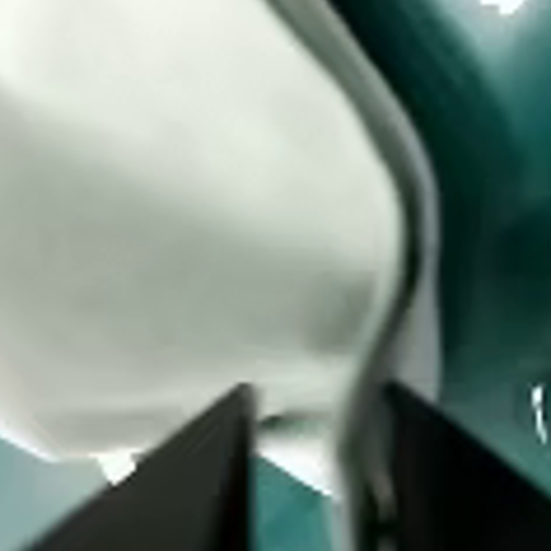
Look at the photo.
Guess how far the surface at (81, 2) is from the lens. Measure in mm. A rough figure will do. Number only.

155

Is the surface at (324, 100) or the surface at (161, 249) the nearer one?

surface at (324, 100)

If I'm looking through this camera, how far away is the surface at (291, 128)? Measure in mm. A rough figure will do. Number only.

153

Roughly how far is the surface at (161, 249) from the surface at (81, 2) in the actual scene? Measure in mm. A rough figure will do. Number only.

43

